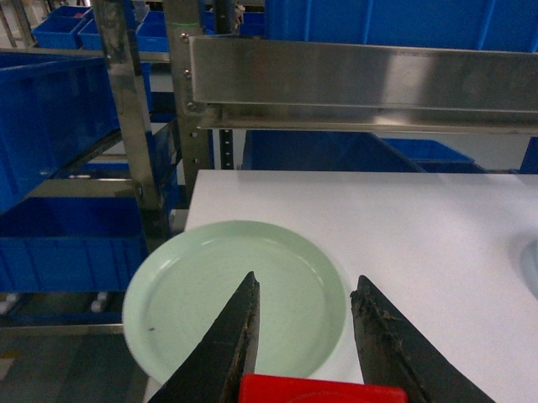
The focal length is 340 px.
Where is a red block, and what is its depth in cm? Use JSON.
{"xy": [258, 388], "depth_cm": 6.5}
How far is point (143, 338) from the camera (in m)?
0.248
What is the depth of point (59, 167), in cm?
55.0
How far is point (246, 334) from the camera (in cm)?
7.4
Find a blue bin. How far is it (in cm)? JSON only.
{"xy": [81, 245], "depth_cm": 79.3}
